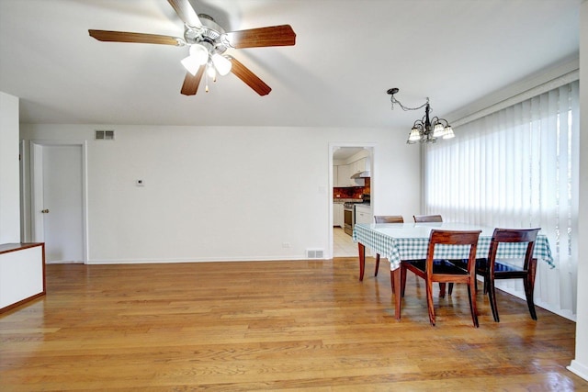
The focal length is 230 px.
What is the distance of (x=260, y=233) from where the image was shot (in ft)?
13.5

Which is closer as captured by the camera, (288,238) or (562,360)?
(562,360)

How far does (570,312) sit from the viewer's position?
2.12 meters

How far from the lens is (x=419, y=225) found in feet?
9.45

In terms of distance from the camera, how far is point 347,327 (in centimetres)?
203

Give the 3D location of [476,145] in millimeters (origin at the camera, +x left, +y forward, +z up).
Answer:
(-2465, 3113, 683)

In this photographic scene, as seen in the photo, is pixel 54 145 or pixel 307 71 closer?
pixel 307 71

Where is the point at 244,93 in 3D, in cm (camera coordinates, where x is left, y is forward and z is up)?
(60, 280, 125)

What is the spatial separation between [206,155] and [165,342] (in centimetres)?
295

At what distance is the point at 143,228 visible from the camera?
3992mm

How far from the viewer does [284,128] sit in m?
4.12

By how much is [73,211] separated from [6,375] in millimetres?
3257

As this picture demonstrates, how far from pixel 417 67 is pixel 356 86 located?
0.63 metres

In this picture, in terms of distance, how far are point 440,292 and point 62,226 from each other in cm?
585

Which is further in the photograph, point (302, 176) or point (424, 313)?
point (302, 176)

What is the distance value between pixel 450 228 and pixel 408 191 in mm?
1797

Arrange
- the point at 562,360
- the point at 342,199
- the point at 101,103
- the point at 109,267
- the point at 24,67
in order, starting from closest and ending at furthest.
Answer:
1. the point at 562,360
2. the point at 24,67
3. the point at 101,103
4. the point at 109,267
5. the point at 342,199

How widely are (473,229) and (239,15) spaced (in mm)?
3029

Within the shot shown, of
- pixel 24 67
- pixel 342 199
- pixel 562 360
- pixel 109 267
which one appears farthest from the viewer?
pixel 342 199

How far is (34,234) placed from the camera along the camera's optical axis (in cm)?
383

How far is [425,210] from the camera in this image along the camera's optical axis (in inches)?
164

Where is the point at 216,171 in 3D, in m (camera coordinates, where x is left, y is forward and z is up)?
(1.37, 4.07, 0.44)

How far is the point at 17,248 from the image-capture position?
2.46 m
